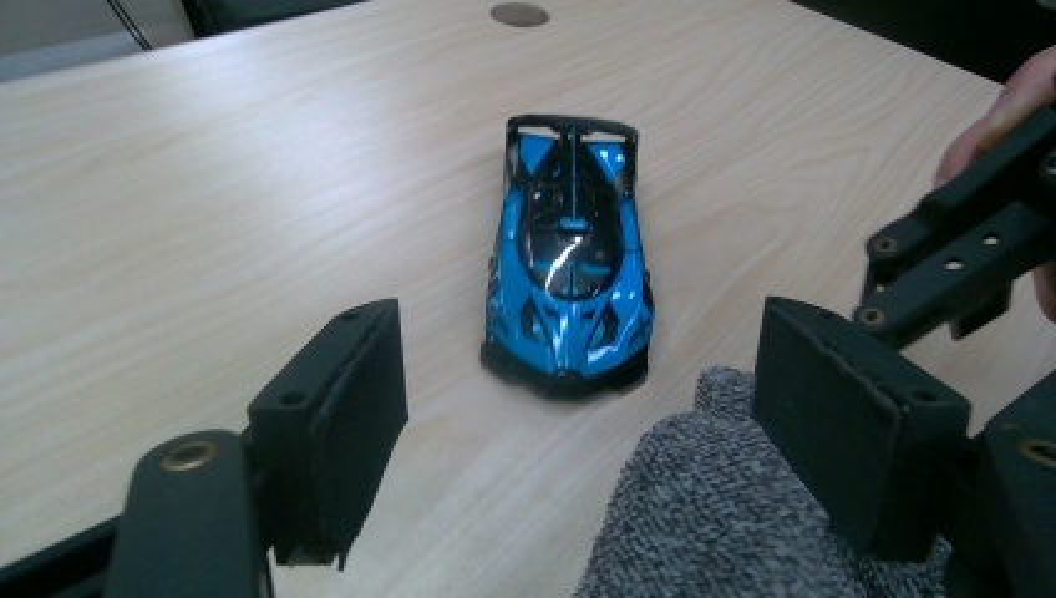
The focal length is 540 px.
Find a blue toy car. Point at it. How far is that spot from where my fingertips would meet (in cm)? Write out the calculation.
Where the fingertips would meet: pixel (574, 335), depth ≈ 11.4 cm
Blue toy car: pixel (569, 295), depth ≈ 21.6 cm
Ahead = object depth − fingertip depth = 21.6 − 11.4 = 10.2 cm
Right of the fingertips ≈ 0.6 cm
Down from the fingertips ≈ -0.9 cm
Straight-line distance = √(ahead² + right² + down²) = √(10.2² + 0.6² + (-0.9)²) = 10.3 cm
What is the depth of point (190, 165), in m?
0.286
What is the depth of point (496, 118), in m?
0.340
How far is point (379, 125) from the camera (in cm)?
32.4
